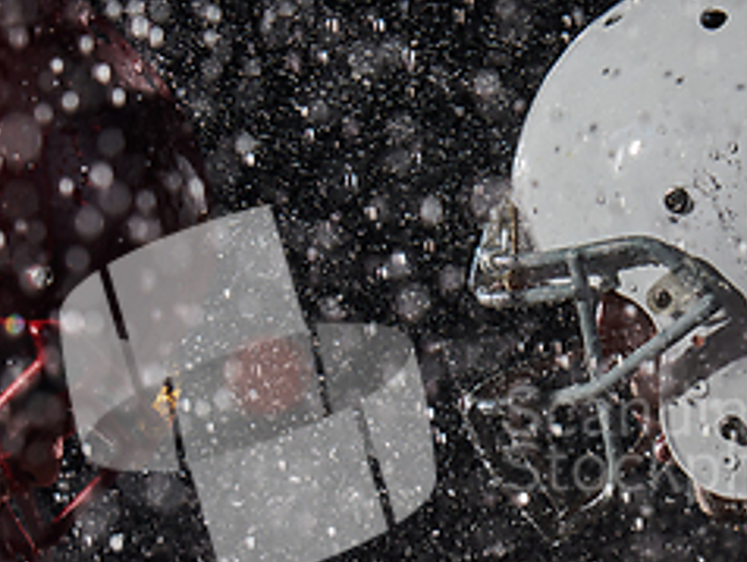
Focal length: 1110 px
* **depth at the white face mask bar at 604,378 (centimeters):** 55
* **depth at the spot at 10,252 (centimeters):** 49
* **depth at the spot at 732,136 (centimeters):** 54
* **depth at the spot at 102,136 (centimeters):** 49
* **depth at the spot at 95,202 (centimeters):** 49
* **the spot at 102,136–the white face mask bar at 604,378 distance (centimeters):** 26
